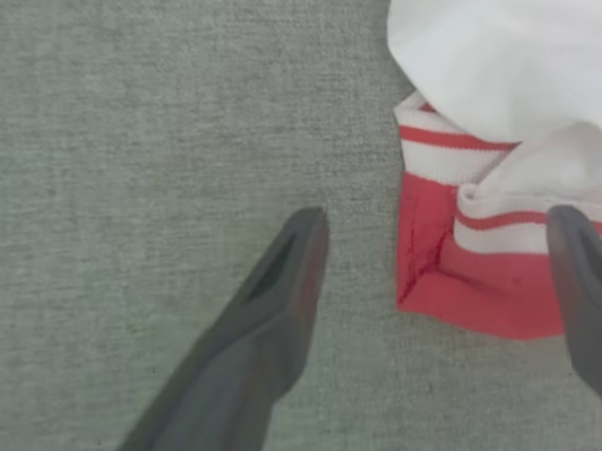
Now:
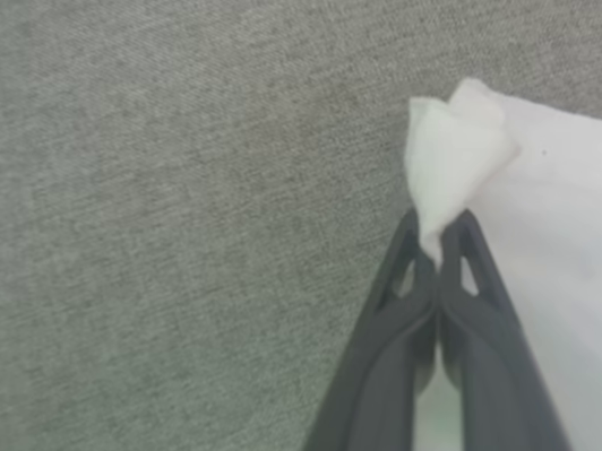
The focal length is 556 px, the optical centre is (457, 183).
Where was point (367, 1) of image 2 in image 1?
out of view
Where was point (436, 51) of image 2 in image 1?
out of view
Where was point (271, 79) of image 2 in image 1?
out of view
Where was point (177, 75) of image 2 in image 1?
out of view
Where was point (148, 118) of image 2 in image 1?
out of view
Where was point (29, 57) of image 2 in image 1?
out of view
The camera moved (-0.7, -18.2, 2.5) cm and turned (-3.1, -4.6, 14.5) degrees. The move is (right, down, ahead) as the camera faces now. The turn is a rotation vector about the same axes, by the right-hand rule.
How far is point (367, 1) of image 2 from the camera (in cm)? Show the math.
Match in image 1: out of view, so can't triangulate
Depth ≈ 14.7 cm
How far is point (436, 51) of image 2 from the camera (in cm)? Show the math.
Match in image 1: out of view, so can't triangulate
Depth ≈ 14.6 cm
